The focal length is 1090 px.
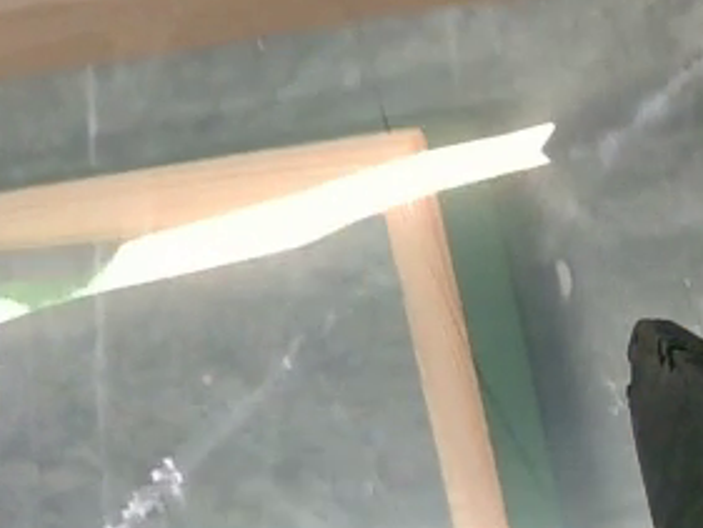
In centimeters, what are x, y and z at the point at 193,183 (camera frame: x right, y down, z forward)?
(-3.9, -2.0, 26.8)

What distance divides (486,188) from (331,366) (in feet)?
0.247

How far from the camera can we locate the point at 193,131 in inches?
11.41

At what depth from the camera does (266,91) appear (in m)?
0.268

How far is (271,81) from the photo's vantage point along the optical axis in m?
0.266

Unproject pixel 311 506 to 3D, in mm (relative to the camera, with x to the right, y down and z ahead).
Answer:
(-11, 68, 312)

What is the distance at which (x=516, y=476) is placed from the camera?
243mm

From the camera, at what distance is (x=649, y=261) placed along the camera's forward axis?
0.714 feet

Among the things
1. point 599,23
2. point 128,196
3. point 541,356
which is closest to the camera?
point 599,23

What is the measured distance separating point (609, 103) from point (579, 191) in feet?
0.066

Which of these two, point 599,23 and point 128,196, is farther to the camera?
point 128,196

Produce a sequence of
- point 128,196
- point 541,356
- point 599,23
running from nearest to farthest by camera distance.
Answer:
point 599,23, point 541,356, point 128,196

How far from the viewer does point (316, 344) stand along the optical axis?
0.287 m

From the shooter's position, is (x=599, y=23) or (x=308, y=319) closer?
(x=599, y=23)

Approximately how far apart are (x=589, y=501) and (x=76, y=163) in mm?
180

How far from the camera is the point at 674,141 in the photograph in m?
0.206

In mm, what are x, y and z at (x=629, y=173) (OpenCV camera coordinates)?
(55, -18, 214)

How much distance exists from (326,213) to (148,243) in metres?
0.077

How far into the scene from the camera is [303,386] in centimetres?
29.6

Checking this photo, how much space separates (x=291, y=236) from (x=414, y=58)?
0.063m

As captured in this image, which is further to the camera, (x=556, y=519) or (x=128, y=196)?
(x=128, y=196)

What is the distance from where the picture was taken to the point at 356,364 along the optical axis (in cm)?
28.0

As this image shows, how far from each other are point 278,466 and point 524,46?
151mm
